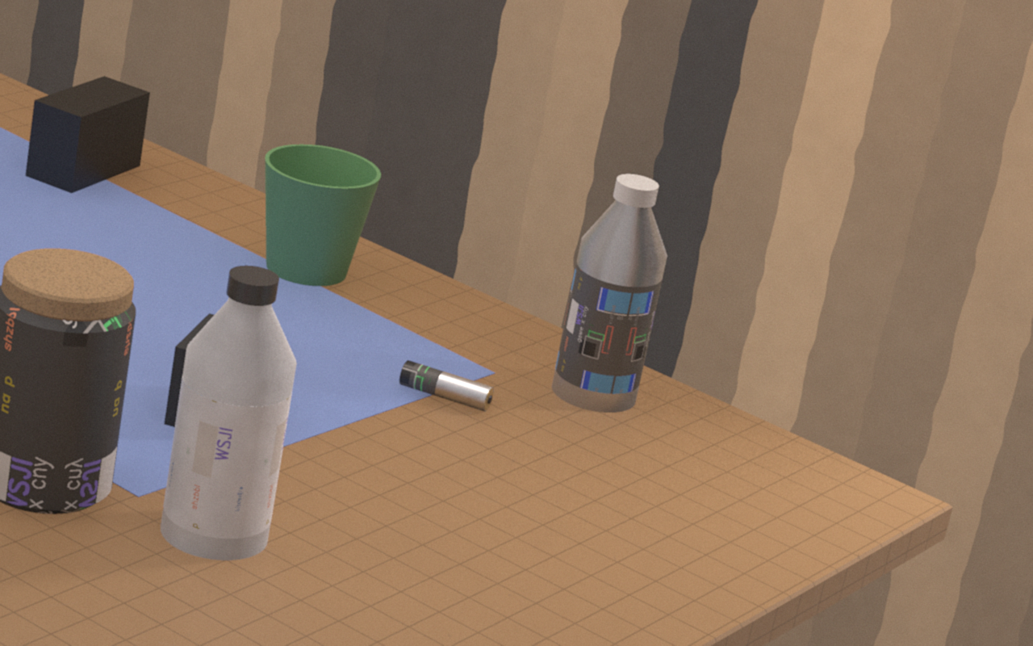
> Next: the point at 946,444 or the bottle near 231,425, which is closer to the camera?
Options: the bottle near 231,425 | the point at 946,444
the bottle near 231,425
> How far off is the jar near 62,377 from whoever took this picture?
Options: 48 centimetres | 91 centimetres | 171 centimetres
171 centimetres
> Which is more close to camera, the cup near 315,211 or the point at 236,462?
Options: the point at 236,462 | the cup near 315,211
the point at 236,462
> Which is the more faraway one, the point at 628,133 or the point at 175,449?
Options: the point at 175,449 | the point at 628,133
the point at 628,133
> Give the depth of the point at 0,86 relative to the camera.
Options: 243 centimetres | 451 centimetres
243 centimetres
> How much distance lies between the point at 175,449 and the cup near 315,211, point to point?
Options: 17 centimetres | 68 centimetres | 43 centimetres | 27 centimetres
43 centimetres
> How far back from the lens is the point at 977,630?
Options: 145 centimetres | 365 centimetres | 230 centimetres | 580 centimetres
230 centimetres
